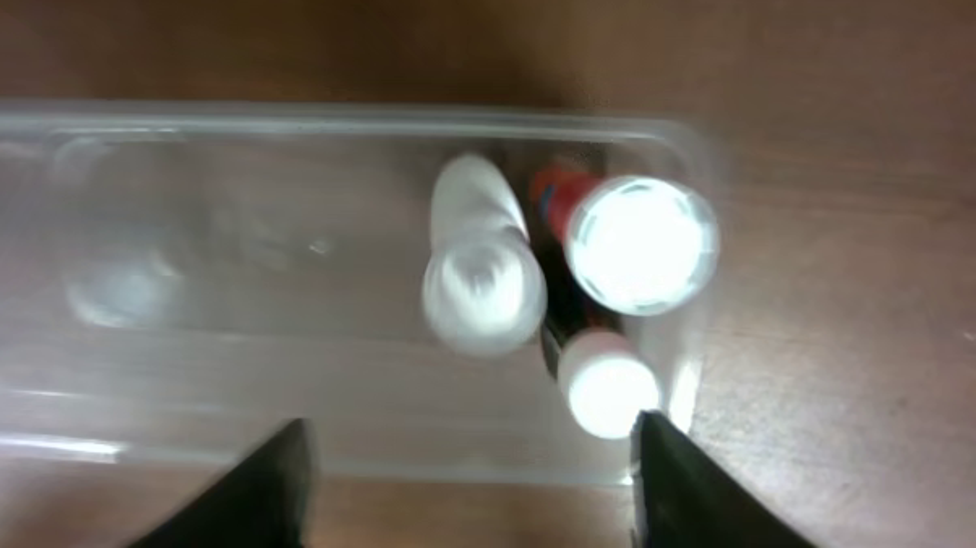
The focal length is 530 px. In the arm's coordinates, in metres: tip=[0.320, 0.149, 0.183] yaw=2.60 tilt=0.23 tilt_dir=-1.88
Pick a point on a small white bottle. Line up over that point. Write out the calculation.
Small white bottle: pixel (477, 263)
Going straight down, the gripper lands at: (473, 246)
Gap right in the picture ≈ 0.004 m
Gap up in the picture ≈ 0.019 m (as if seen from straight overhead; perspective puts the point's pixel below the landing spot)
Picture right, in the arm's axes = (cos(yaw), sin(yaw)) = (cos(2.60), sin(2.60)) = (-0.857, 0.516)
Picture up, in the arm's axes = (-sin(yaw), cos(yaw)) = (-0.516, -0.857)
Move = gap right · picture right + gap up · picture up = 0.004 · (-0.857, 0.516) + 0.019 · (-0.516, -0.857) = (-0.013, -0.014) m
New position = tip + move = (0.320, 0.149) + (-0.013, -0.014) = (0.307, 0.135) m
Length of the move = √((-0.013)² + (-0.014)²) = 0.019 m
Lined up before the move (within 0.02 m)? 0.019 < 0.02, so yes
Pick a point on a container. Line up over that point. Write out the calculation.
Container: pixel (185, 247)
Going straight down, the gripper lands at: (473, 246)
Gap right in the picture ≈ -0.158 m
Gap up in the picture ≈ -0.003 m
Picture right, in the arm's axes = (cos(yaw), sin(yaw)) = (cos(2.60), sin(2.60)) = (-0.857, 0.516)
Picture up, in the arm's axes = (-sin(yaw), cos(yaw)) = (-0.516, -0.857)
Move = gap right · picture right + gap up · picture up = -0.158 · (-0.857, 0.516) + (-0.003) · (-0.516, -0.857) = (0.137, -0.079) m
New position = tip + move = (0.320, 0.149) + (0.137, -0.079) = (0.457, 0.070) m
Length of the move = √(0.137² + (-0.079)²) = 0.158 m
Lined up before the move (within 0.02 m)? 0.158 ≥ 0.02, so no
